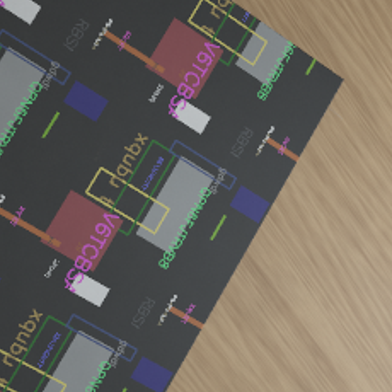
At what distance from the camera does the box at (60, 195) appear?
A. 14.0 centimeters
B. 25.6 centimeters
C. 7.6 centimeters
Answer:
B
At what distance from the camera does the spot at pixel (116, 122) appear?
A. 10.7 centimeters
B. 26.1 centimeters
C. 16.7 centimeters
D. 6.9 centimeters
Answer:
B
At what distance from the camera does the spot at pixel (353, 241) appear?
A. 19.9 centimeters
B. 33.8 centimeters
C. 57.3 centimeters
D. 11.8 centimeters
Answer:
B
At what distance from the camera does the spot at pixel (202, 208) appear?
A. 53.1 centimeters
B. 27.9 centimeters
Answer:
B
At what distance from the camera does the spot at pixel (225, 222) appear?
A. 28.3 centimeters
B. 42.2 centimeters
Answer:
A
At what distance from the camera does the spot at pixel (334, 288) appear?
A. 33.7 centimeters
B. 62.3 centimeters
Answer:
A
